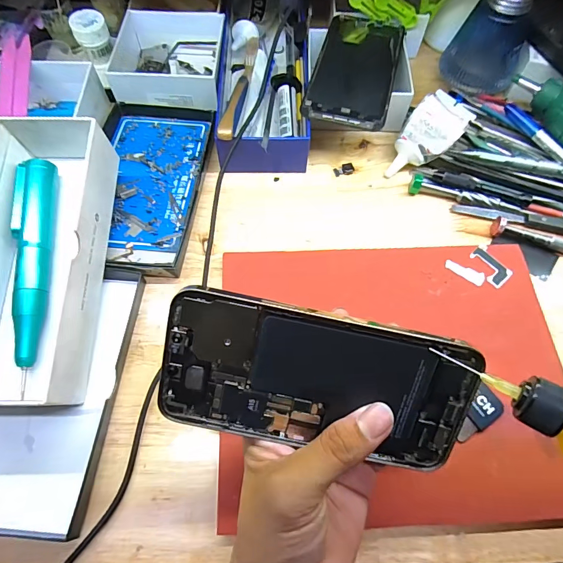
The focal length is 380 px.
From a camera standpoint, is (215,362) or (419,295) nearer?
(215,362)

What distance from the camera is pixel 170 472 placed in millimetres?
245

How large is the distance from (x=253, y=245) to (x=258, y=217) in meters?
0.03

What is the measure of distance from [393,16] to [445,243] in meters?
0.25

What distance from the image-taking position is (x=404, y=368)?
0.19 m

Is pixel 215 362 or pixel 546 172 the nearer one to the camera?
pixel 215 362

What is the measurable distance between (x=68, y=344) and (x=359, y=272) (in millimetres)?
215

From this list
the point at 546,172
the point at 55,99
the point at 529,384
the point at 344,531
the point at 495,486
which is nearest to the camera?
the point at 529,384

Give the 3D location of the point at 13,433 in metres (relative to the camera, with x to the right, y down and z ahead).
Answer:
(-0.178, 0.101, 0.249)

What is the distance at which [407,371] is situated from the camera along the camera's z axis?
0.623 feet

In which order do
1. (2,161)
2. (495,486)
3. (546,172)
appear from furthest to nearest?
(546,172) > (2,161) > (495,486)

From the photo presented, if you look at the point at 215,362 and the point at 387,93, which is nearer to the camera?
the point at 215,362

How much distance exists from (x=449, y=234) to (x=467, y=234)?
0.02 meters

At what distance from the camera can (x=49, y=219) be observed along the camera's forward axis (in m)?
0.29

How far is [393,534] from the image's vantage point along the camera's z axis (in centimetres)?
23.5

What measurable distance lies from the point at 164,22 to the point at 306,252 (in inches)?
11.79

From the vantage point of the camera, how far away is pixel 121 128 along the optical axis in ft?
1.19

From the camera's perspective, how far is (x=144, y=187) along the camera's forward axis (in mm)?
334

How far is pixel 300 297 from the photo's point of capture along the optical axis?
29.6 cm

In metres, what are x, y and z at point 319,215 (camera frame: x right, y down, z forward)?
(0.034, -0.059, 0.336)

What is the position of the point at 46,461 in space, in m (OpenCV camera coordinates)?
(-0.152, 0.117, 0.244)

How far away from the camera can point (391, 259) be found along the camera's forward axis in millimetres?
311

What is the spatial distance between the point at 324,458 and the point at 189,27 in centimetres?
43.6
